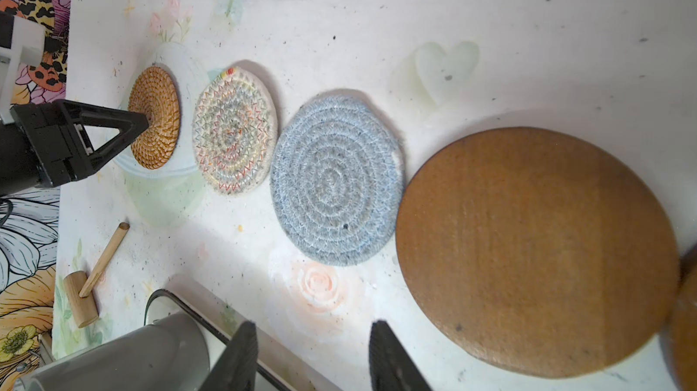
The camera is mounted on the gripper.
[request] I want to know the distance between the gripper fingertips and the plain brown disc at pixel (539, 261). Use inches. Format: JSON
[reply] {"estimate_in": 4}
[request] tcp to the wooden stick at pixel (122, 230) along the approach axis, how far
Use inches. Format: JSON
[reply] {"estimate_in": 9}
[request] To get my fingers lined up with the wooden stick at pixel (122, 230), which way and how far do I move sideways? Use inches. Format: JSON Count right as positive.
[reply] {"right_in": -9}
